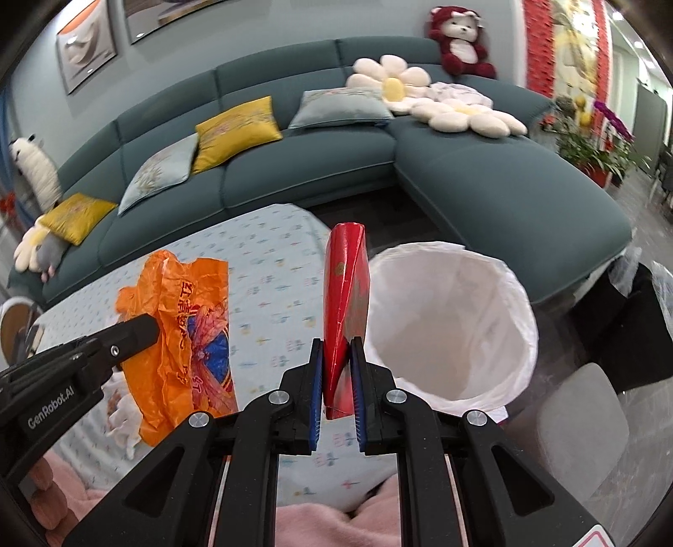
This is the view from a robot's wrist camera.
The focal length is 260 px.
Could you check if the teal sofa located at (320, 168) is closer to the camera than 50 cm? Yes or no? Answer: no
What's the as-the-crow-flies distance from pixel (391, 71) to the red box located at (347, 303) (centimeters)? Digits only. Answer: 159.3
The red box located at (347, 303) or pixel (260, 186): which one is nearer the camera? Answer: red box located at (347, 303)
